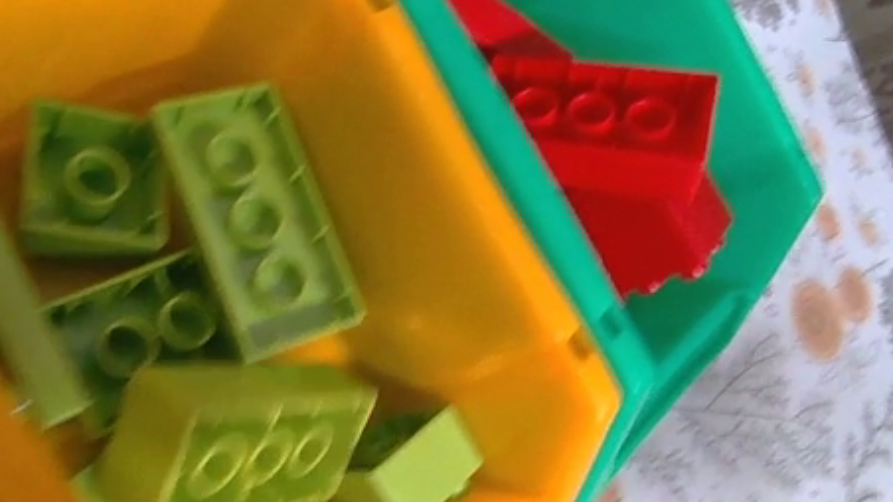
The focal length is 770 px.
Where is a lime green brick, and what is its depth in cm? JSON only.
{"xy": [220, 443], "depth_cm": 15.7}
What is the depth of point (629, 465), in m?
0.29
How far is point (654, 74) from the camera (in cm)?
21.3
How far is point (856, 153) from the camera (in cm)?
41.4
